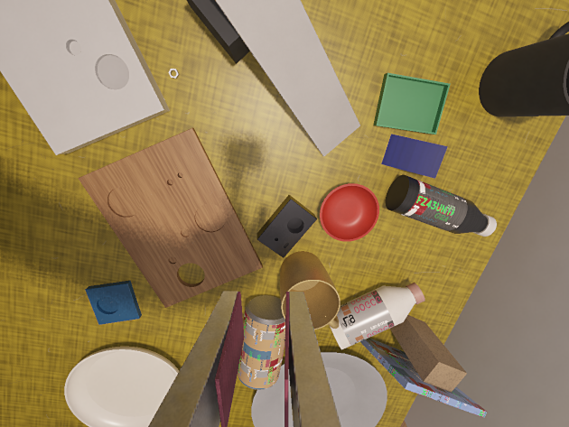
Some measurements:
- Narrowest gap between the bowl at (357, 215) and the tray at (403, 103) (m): 0.078
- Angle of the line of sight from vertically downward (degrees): 18
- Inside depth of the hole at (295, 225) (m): 0.018
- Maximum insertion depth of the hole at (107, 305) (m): 0.005
